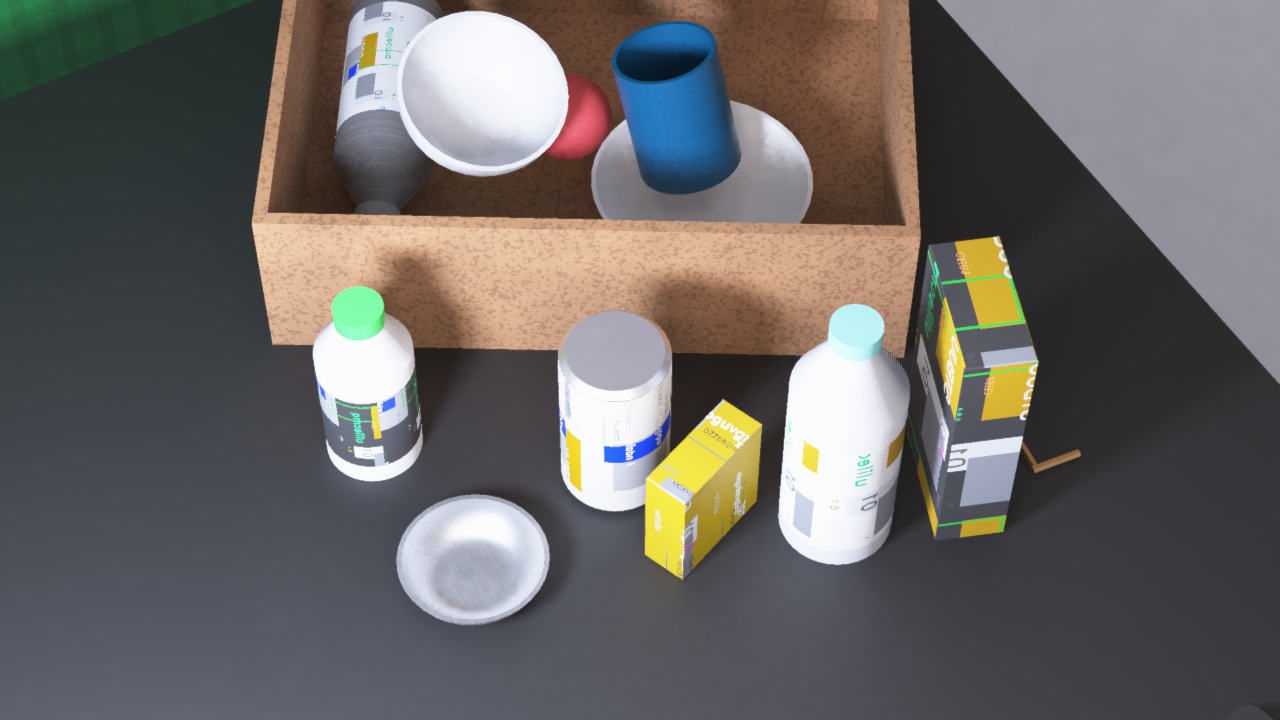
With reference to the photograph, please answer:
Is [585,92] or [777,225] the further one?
[585,92]

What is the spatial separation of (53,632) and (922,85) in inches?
27.25

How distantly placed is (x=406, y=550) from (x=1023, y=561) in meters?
0.368

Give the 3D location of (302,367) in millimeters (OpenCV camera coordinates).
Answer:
(-213, 5, 1693)

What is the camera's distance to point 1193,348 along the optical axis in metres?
1.706

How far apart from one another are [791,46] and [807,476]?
1.379 ft

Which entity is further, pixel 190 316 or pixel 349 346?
pixel 190 316

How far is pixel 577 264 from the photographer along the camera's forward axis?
64.28 inches

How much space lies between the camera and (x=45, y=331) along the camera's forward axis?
170.9 centimetres

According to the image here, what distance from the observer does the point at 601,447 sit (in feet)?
5.158

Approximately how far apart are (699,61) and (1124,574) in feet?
1.399

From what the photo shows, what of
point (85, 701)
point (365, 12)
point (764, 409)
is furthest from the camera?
point (365, 12)

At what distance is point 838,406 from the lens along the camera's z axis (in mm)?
1495

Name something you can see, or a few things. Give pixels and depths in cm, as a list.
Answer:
- bowl [481, 93]: 174.2 cm
- can [613, 407]: 153.8 cm

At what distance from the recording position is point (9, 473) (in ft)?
5.394

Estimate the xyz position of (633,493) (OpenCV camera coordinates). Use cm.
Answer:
(-0.4, 8.0, 161.2)

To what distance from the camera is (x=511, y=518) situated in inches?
63.24

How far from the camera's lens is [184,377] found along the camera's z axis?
168.8 cm
